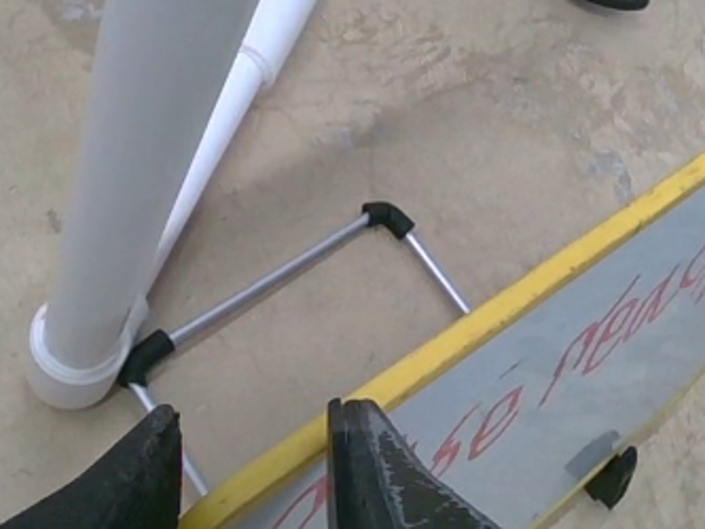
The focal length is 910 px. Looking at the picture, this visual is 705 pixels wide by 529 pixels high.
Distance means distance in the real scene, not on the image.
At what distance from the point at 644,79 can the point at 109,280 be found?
0.399 meters

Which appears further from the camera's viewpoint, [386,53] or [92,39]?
[386,53]

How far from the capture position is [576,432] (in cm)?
30.3

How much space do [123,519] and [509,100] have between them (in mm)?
427

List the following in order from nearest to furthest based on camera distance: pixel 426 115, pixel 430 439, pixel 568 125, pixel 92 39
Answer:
1. pixel 430 439
2. pixel 92 39
3. pixel 426 115
4. pixel 568 125

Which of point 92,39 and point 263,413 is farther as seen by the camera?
point 92,39

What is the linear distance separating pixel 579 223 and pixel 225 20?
0.357 meters

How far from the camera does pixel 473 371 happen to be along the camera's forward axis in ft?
0.593

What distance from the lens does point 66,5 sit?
40.8cm

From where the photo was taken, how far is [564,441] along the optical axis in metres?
0.299

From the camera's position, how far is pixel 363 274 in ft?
1.357

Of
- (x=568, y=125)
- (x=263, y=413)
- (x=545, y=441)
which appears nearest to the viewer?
(x=545, y=441)

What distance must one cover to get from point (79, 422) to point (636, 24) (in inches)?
15.97

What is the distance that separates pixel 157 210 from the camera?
0.207m

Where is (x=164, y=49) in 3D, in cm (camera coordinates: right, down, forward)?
(-3.2, -3.6, 15.2)

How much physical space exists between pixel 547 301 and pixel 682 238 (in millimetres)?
66

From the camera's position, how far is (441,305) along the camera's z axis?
425 mm

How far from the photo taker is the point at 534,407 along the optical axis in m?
0.237

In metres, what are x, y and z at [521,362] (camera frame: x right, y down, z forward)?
(0.037, 0.022, 0.203)

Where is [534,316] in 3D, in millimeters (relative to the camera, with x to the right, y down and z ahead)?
(37, 11, 187)

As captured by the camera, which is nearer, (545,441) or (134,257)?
(134,257)

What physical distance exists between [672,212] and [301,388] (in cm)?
20.5

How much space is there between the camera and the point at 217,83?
166 millimetres
